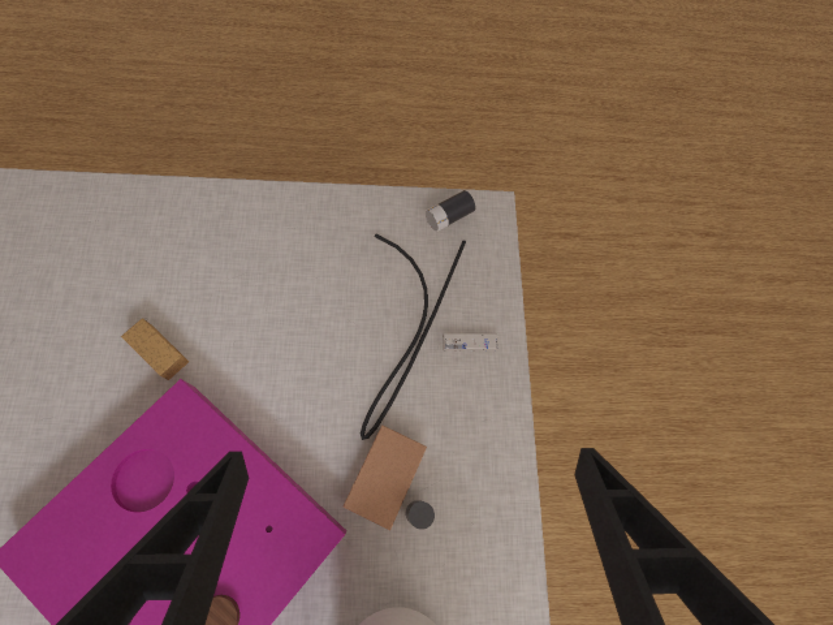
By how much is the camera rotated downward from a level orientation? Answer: 70 deg
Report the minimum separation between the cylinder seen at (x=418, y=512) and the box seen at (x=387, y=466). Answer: 0.007 m
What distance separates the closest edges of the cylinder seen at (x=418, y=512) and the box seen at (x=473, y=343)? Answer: 0.145 m
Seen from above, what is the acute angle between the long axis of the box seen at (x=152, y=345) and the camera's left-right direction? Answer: 41 deg
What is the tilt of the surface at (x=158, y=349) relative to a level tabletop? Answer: 0 deg
